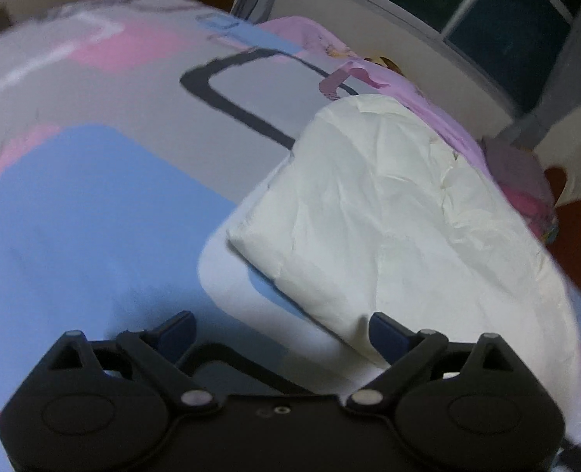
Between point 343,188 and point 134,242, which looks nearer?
point 134,242

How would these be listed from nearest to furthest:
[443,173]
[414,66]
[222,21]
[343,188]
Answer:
[343,188] → [443,173] → [222,21] → [414,66]

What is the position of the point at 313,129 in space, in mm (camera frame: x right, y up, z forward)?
(18, 85, 220)

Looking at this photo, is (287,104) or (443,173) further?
(287,104)

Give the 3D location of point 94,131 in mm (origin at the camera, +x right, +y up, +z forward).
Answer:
(-161, 88, 187)

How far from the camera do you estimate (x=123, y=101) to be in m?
0.217

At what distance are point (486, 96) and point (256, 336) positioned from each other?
6.482 feet

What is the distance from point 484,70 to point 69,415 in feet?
6.763

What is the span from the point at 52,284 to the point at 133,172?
0.326 ft

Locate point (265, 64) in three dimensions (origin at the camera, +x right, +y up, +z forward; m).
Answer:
(-0.034, 0.246, 0.361)

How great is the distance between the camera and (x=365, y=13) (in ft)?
4.180

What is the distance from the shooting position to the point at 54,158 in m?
0.159

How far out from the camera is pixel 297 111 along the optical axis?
1.049 ft

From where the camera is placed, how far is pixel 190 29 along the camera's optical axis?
34.9 centimetres

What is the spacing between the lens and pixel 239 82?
308 mm

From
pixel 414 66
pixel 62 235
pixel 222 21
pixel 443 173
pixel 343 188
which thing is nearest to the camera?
pixel 62 235

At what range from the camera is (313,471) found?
3.8 centimetres

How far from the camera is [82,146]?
0.575ft

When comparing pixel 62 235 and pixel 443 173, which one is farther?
pixel 443 173

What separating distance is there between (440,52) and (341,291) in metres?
1.825

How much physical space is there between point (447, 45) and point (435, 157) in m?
1.648

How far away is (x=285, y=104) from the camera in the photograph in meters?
0.318

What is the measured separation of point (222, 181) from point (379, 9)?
1.741 metres
